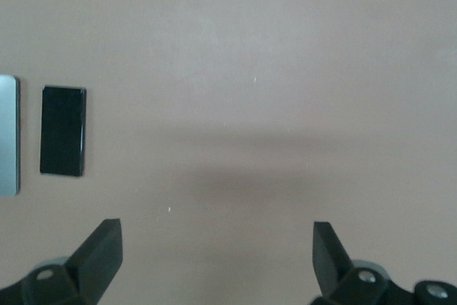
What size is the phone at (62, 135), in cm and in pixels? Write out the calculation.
Real size ~ 15.3 cm
Edges: (61, 174), (64, 87)
Size in pixels = sqrt((64 - 61)**2 + (174 - 87)**2) = 87 px
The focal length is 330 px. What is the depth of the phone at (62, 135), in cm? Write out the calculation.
Distance from the camera = focal length * real size / size in pixels = 330 * 15.3 / 87 = 58.0 cm
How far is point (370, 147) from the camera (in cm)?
57.6
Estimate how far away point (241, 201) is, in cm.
58.2
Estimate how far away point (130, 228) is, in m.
0.584
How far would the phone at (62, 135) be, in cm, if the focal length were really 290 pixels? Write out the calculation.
Distance from the camera = focal length * real size / size in pixels = 290 * 15.3 / 87 = 51.0 cm
